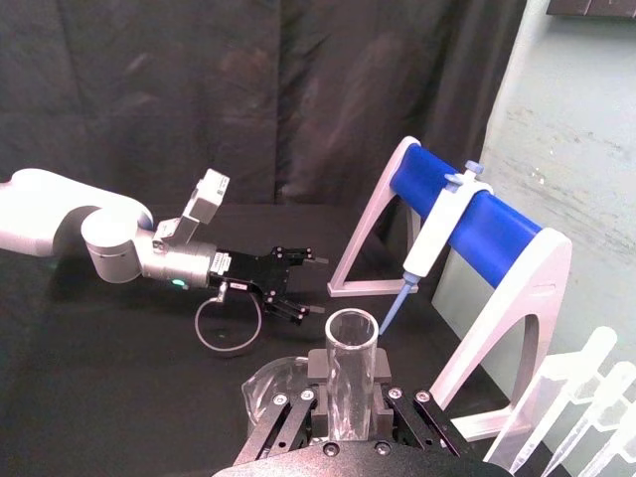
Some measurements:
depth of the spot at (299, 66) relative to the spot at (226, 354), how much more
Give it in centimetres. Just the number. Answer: 27.5
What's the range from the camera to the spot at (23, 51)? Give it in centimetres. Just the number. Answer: 68.8
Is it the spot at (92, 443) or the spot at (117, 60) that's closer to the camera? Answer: spot at (92, 443)
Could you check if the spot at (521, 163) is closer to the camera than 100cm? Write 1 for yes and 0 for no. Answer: 1
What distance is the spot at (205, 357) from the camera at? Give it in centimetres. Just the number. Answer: 51.2
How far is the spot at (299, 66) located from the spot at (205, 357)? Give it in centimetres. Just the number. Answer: 59.2
